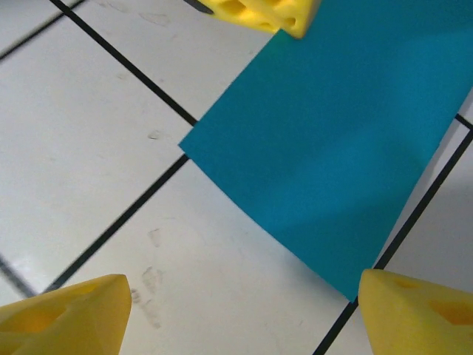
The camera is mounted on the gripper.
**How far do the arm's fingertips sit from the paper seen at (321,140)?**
3 in

